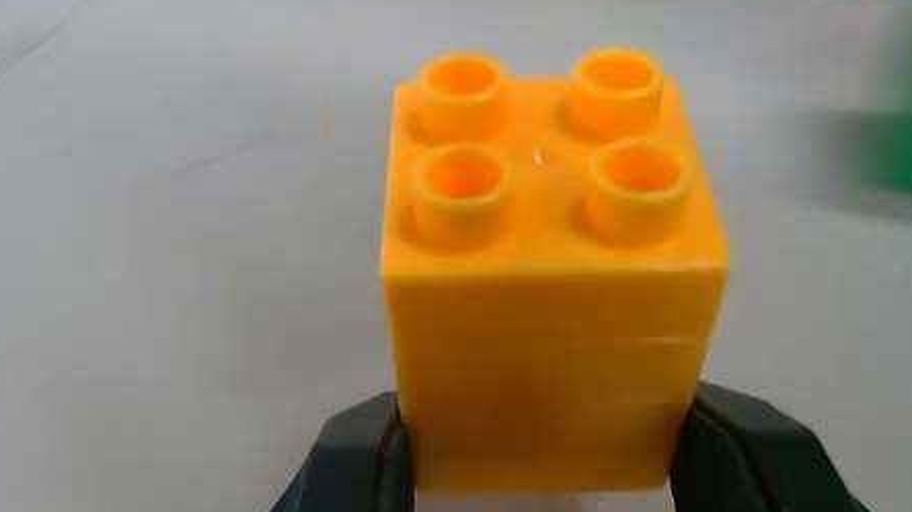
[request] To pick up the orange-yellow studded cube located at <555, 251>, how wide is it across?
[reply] 3.2 centimetres
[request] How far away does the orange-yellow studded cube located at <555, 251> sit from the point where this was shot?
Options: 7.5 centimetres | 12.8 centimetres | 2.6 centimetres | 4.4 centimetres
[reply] 7.5 centimetres
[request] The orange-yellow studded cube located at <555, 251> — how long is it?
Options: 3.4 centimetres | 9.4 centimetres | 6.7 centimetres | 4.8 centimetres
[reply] 4.8 centimetres
